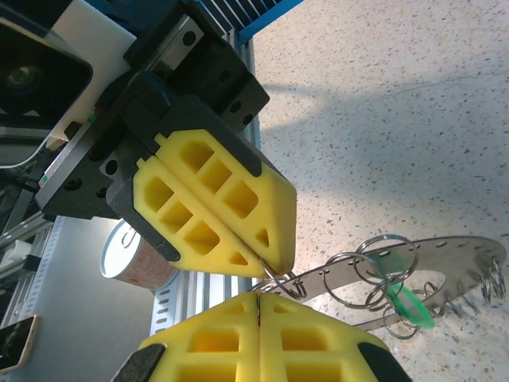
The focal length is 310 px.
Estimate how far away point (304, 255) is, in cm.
29.0
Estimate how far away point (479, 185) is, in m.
0.230
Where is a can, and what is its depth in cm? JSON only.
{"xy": [130, 260], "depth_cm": 33.1}
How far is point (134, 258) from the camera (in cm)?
33.2
